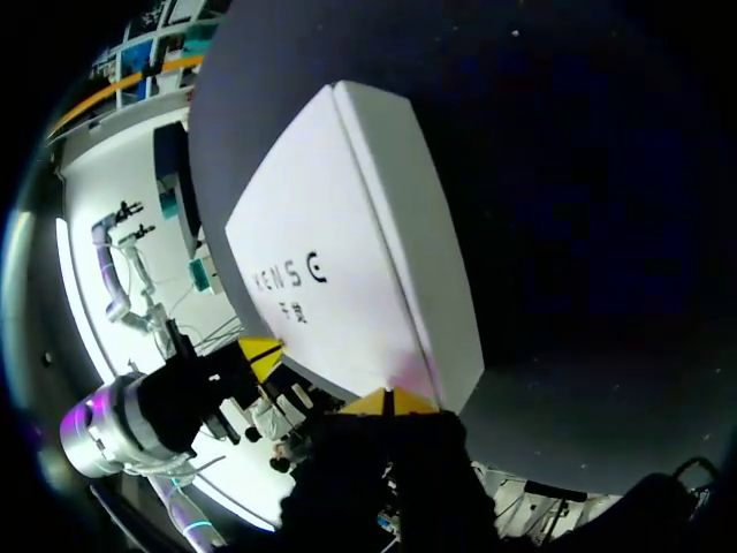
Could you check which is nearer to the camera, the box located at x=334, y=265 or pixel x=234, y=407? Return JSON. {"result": "box located at x=334, y=265"}
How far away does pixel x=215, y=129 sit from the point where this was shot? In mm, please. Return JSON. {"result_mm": 233}
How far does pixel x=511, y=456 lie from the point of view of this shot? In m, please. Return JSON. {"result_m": 0.135}
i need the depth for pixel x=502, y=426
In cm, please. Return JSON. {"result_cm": 12.9}
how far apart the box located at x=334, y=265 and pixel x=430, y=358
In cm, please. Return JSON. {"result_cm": 5.0}
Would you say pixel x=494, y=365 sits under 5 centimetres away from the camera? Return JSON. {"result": false}
